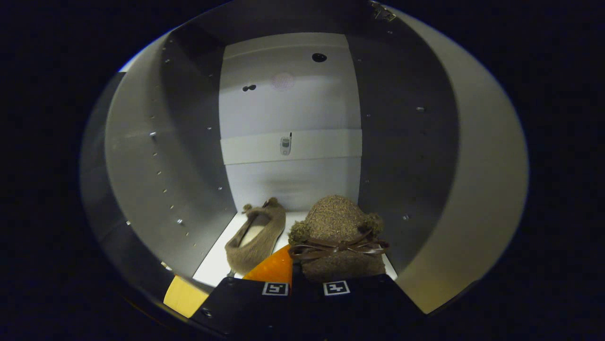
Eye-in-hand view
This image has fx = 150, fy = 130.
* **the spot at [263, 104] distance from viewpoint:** 12.4 inches
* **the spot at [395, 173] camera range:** 8.4 inches
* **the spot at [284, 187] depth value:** 15.4 inches
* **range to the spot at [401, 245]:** 7.3 inches
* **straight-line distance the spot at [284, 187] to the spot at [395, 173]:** 10.5 inches
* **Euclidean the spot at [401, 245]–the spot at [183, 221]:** 14.0 inches
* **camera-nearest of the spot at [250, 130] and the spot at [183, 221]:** the spot at [183, 221]
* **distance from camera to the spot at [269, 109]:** 12.6 inches
